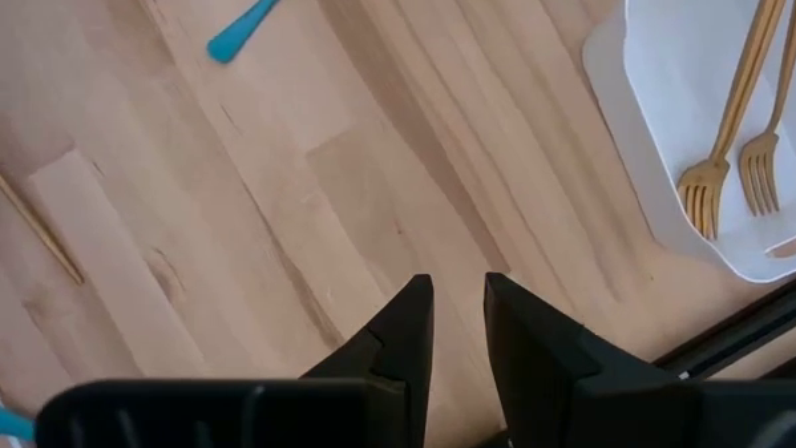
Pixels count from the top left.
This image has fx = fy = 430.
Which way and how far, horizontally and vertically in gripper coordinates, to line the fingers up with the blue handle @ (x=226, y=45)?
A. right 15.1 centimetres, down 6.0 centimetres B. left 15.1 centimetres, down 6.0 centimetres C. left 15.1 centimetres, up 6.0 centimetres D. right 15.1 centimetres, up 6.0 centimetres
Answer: C.
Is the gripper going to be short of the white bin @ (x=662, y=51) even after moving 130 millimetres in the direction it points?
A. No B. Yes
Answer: B.
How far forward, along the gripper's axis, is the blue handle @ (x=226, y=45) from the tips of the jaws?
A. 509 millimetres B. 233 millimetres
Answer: B.
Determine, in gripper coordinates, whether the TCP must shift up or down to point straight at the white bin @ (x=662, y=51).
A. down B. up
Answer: B.
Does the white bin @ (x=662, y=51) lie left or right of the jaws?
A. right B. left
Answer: A.
